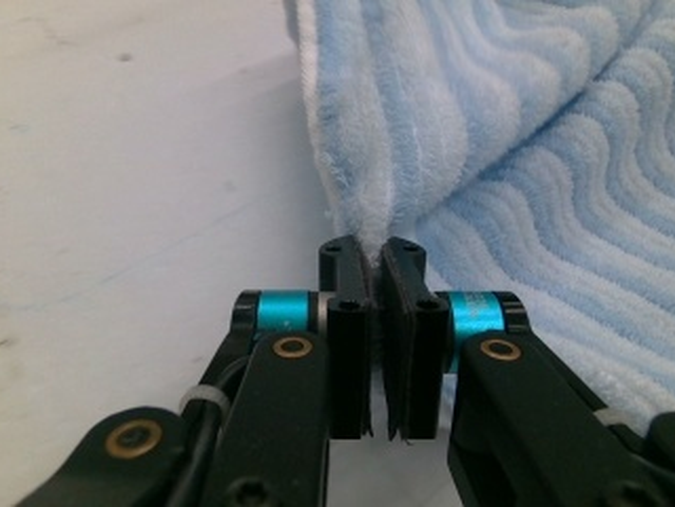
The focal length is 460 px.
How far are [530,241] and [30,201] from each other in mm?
177

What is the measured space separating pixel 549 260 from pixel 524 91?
0.059 meters

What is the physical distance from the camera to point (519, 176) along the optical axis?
16.4 centimetres

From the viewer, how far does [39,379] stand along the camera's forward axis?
126mm

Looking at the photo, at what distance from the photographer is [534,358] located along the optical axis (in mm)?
71

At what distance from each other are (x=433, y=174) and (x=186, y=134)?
106mm

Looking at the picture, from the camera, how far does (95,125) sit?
0.186m

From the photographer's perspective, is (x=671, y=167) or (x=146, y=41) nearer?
(x=671, y=167)

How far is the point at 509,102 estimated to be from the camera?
155 mm

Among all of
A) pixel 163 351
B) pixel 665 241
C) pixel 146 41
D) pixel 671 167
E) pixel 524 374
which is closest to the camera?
pixel 524 374

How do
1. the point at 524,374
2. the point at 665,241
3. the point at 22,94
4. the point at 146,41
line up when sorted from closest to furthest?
the point at 524,374 → the point at 665,241 → the point at 22,94 → the point at 146,41

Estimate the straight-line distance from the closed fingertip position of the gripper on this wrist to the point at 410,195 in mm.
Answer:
33

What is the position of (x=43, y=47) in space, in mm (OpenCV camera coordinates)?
(-144, -101, 218)

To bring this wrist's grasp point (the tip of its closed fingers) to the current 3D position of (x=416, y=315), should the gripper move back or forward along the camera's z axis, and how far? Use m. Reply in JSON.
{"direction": "back", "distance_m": 0.035}

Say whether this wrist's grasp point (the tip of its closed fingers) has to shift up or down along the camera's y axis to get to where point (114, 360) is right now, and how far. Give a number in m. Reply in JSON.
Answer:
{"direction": "down", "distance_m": 0.023}

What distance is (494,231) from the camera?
153 millimetres

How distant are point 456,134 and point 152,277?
10.7 centimetres

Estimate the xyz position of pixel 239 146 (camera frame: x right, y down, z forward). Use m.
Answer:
(-0.039, -0.042, 0.181)

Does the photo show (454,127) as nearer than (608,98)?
Yes

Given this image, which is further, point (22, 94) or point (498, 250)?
point (22, 94)

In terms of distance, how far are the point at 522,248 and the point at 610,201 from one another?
0.148 feet

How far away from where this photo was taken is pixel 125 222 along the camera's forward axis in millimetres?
158

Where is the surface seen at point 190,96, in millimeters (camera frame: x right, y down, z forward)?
(-65, -69, 199)

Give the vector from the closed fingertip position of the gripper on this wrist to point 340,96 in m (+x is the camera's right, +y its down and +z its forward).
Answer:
(-0.005, -0.047, 0.002)

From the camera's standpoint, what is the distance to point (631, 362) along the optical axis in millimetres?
115

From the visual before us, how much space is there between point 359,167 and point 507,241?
0.201ft

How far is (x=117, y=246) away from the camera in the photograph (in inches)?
6.00
